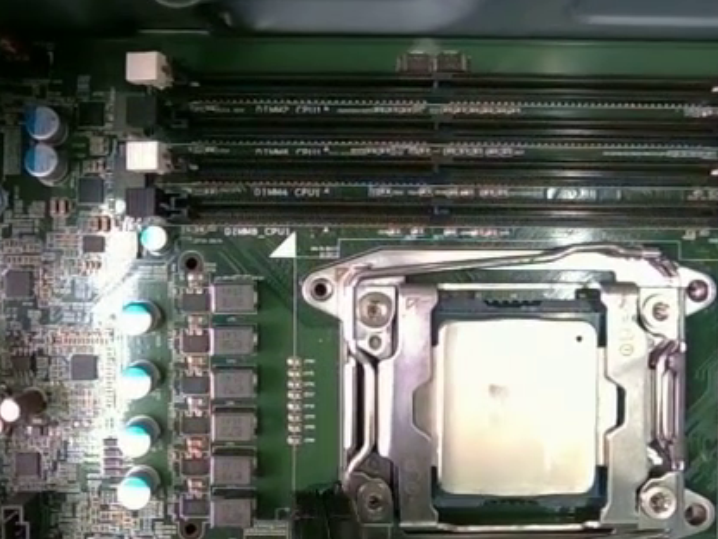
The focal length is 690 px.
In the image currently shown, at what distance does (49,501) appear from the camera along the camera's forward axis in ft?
0.529

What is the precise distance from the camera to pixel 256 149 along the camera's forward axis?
167mm

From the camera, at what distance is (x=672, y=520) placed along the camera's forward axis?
172 mm

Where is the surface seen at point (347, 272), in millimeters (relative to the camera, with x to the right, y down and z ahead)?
(-3, 1, 169)

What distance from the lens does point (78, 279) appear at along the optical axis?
16.3cm

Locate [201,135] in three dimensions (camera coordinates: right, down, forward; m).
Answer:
(-0.039, -0.033, 0.164)

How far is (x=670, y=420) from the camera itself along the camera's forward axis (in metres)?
0.173

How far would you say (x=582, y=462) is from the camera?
169 mm

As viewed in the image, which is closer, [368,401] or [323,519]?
[323,519]

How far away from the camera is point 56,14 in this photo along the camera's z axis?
155mm

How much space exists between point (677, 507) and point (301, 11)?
0.494 feet

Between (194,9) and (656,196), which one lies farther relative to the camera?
(656,196)

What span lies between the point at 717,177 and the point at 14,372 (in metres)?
0.180

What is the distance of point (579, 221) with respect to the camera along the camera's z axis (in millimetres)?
176

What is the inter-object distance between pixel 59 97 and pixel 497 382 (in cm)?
12.8

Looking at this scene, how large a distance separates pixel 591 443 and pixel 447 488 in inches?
1.41

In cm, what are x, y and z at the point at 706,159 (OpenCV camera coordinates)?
(8.5, -2.7, 17.8)

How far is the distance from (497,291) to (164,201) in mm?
83

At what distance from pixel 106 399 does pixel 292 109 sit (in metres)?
0.085

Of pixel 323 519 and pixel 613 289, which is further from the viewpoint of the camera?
pixel 613 289

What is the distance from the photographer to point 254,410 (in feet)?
0.539
